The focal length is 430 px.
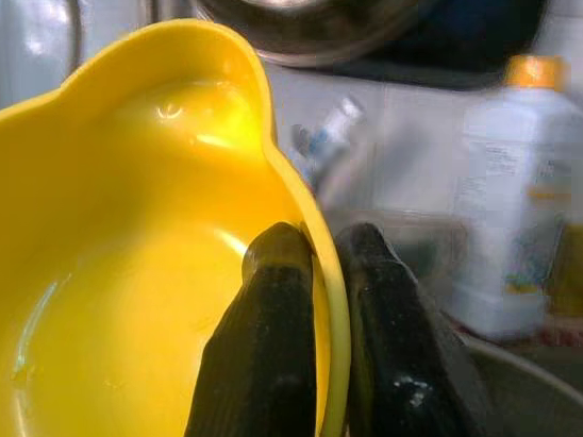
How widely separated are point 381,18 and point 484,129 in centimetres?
12.1

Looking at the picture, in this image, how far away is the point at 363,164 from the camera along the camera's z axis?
0.429 meters

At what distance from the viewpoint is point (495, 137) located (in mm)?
341

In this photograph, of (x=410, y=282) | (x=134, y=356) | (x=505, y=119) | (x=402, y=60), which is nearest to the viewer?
(x=410, y=282)

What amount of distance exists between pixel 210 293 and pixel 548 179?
0.304m

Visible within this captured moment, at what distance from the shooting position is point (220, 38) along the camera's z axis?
0.116 metres

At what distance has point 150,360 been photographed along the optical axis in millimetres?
125

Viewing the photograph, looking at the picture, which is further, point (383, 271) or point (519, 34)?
point (519, 34)

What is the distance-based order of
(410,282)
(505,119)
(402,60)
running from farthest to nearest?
1. (402,60)
2. (505,119)
3. (410,282)

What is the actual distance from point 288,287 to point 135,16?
0.426 m

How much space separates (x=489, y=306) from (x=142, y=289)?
0.304 meters

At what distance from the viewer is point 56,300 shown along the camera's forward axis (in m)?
0.143

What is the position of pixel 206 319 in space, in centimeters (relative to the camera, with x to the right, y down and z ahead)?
(-2.5, 2.9, 12.4)

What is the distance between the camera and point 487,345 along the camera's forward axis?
351 mm

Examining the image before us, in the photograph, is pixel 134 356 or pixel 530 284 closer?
pixel 134 356

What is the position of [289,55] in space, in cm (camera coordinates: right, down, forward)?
(-0.2, -14.1, 37.2)

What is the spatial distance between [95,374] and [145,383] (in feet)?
0.060

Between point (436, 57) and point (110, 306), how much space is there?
13.33 inches

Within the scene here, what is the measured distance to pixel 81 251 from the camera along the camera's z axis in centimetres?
14.7

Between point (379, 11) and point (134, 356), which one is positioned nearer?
point (134, 356)

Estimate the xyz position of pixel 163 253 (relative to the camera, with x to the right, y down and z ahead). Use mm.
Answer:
(-42, 12, 140)

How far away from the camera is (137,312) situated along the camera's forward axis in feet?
0.439

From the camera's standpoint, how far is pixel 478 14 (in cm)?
34.8
